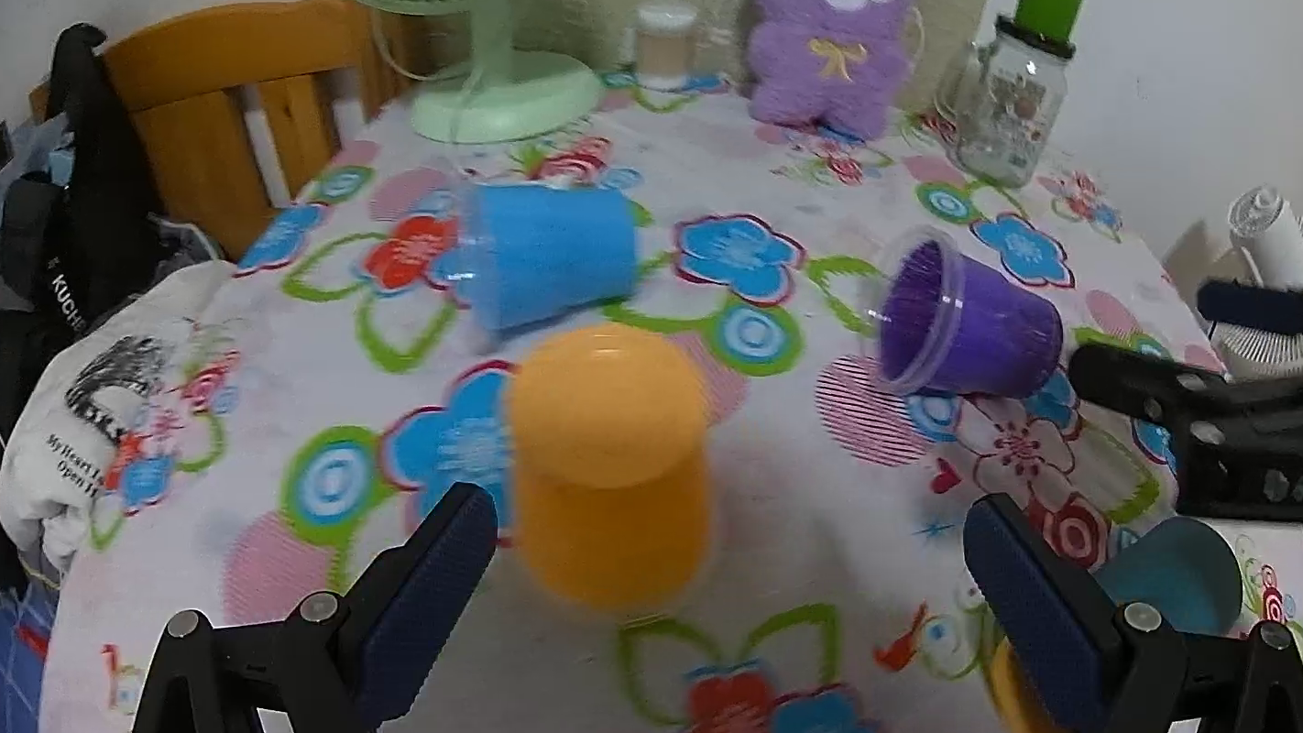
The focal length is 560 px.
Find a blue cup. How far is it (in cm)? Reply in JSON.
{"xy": [540, 252], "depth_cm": 22.0}
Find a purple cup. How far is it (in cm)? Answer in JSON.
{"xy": [952, 326], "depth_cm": 21.1}
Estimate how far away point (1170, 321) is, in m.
0.337
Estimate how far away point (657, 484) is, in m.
0.130
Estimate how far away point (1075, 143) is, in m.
0.548
